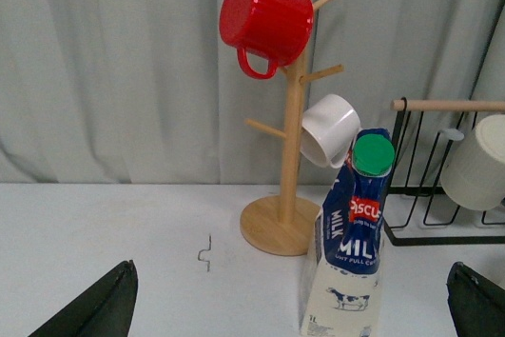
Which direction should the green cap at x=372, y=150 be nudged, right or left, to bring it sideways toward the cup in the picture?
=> left
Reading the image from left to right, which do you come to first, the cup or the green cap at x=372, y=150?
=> the cup
